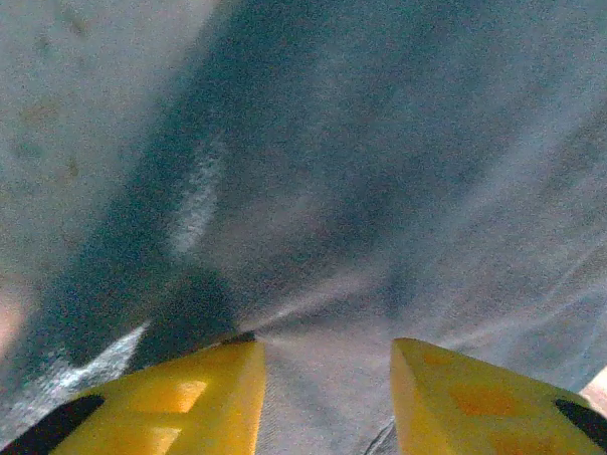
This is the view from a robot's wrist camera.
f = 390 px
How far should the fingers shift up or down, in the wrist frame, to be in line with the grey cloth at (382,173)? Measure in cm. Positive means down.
-4
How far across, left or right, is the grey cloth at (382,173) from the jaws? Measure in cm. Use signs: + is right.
1
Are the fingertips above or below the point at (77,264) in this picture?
below
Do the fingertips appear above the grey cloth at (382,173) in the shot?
no
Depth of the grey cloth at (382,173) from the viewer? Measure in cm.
8
